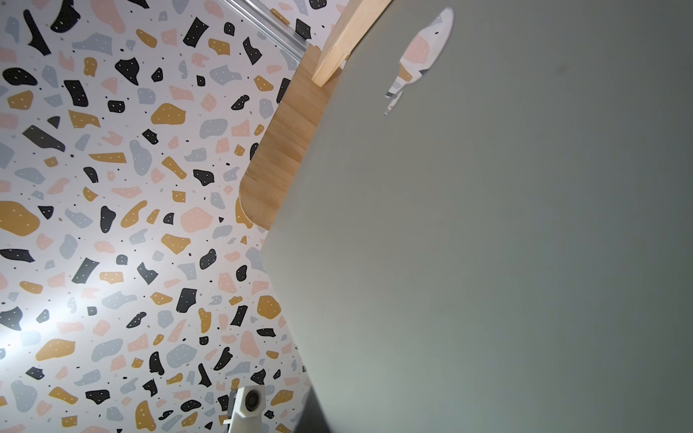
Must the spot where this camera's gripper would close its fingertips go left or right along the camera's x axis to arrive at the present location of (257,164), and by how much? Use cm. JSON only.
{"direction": "left", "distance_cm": 9.1}

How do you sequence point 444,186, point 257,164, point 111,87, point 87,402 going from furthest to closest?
point 87,402
point 111,87
point 257,164
point 444,186

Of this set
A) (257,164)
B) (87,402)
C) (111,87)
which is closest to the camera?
(257,164)

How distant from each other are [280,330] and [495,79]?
69.3 centimetres

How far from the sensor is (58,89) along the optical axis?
0.440m

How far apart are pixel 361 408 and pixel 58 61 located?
2.295 feet

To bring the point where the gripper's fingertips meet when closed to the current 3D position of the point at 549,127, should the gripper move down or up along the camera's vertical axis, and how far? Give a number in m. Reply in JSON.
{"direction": "up", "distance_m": 0.067}

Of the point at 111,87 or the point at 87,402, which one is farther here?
the point at 87,402

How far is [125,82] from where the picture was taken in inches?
18.33

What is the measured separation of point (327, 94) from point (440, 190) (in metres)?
0.257

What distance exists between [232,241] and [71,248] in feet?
0.973

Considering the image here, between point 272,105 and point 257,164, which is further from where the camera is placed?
point 272,105

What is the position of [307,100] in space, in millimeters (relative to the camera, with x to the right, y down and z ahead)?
(-39, -122, 277)

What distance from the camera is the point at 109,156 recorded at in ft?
1.575

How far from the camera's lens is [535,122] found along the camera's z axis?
2.03 inches

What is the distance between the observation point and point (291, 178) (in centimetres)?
27.3

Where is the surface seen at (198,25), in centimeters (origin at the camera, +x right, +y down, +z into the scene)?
(-28.3, -34.9, 48.0)

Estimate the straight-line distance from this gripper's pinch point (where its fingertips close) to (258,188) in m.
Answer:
0.204

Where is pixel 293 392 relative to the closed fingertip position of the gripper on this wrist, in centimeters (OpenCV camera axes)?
(-13.5, 41.7, 58.9)

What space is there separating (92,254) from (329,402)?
0.667 meters

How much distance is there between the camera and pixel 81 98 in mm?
452

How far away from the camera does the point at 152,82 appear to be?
0.478m

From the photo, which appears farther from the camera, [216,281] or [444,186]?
[216,281]

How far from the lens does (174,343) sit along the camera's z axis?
56.8 centimetres

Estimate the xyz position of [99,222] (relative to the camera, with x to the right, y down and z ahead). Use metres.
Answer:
(-0.493, 0.015, 0.493)

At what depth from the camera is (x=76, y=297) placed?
49.8 cm

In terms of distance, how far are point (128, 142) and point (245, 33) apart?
31.4 centimetres
